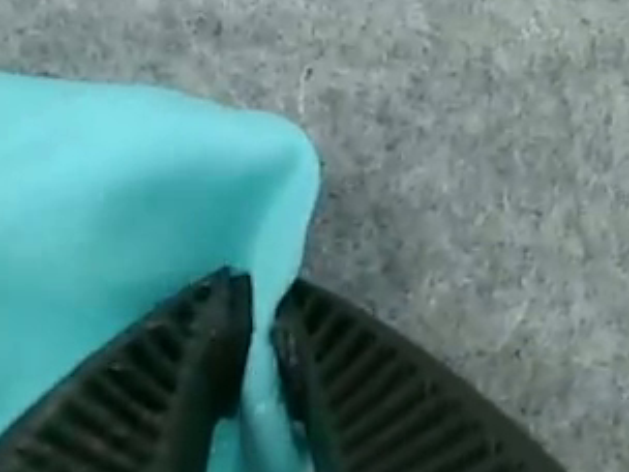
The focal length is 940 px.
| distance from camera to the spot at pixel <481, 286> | 16 centimeters |
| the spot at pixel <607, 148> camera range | 16 centimeters |
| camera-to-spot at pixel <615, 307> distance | 16 centimeters |
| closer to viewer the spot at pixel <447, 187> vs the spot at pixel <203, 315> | the spot at pixel <203, 315> |
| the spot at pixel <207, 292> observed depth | 13 centimeters |
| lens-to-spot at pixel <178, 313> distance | 12 centimeters |
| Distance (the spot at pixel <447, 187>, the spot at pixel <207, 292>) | 5 centimeters |
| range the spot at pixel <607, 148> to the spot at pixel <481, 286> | 3 centimeters |
